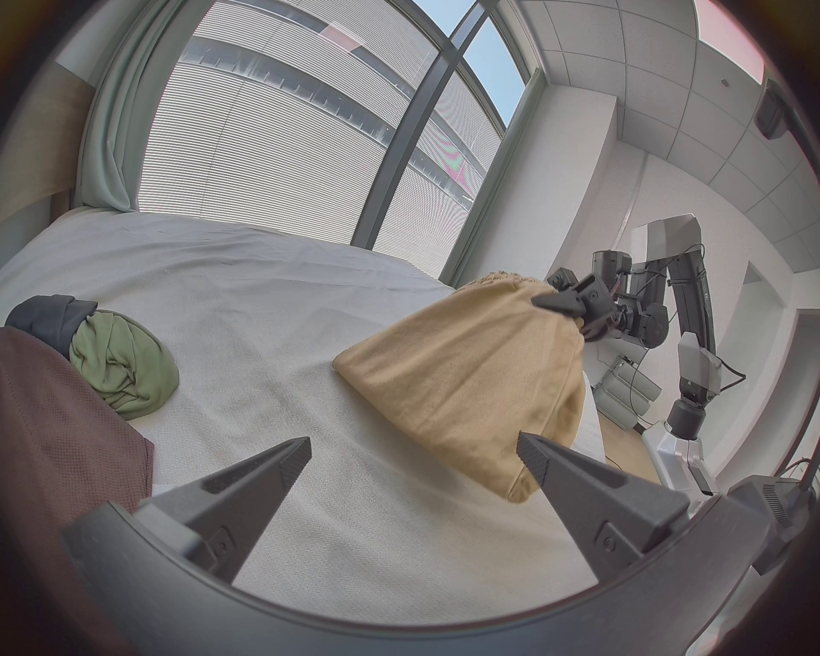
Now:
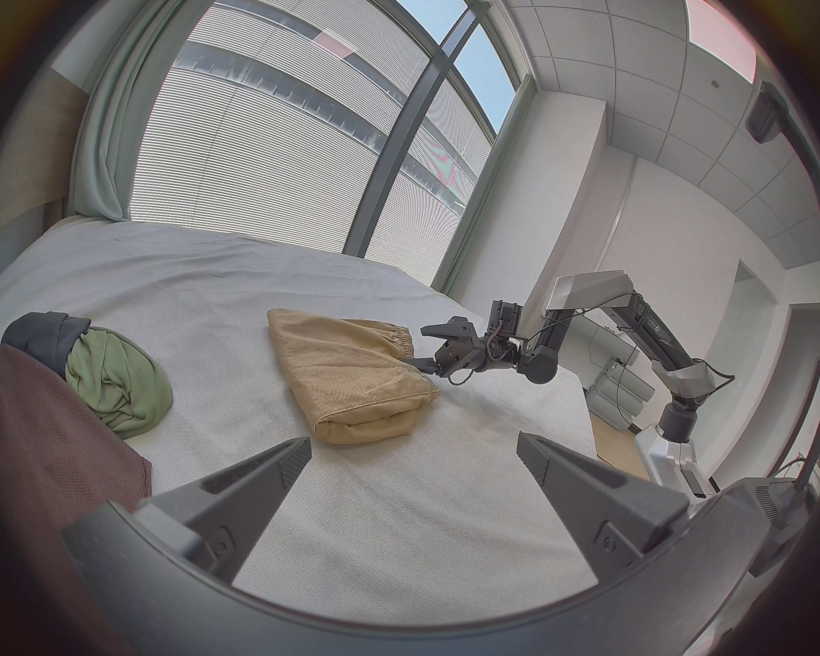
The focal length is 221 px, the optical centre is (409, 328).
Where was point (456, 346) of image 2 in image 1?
moved
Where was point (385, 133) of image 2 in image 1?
[392, 127]
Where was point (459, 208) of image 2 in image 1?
[467, 202]
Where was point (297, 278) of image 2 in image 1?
[305, 268]
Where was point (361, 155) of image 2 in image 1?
[368, 148]
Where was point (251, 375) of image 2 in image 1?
[259, 359]
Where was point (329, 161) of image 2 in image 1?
[338, 153]
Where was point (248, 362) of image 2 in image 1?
[256, 347]
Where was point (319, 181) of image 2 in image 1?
[327, 173]
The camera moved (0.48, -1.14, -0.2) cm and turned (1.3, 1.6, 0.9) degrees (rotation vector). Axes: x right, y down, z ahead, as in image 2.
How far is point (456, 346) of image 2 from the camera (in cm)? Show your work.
In image 1: it moved, so can't triangulate
Estimated depth ~ 33.1 cm
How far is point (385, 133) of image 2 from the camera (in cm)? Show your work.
In image 1: (392, 127)
Lens distortion: too large to triangulate
Estimated depth ~ 117.5 cm
